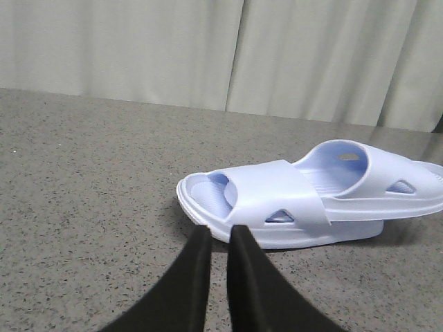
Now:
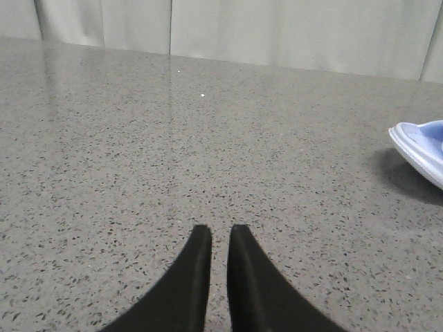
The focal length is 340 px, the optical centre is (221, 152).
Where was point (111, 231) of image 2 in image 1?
out of view
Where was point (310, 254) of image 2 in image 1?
out of view
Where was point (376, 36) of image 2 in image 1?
[185, 71]
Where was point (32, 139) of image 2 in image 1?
out of view
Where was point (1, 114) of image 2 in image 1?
out of view
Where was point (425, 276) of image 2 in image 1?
out of view
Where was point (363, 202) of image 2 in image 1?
[150, 264]
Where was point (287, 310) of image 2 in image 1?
on the gripper
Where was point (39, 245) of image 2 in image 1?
out of view
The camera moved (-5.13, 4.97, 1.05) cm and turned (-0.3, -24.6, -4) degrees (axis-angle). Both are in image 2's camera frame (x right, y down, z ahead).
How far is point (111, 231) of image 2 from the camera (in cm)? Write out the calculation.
Same point in image 1: out of view, so can't triangulate
Depth ≈ 21.1 cm
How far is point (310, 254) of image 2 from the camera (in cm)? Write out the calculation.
Same point in image 1: out of view, so can't triangulate
Depth ≈ 20.9 cm
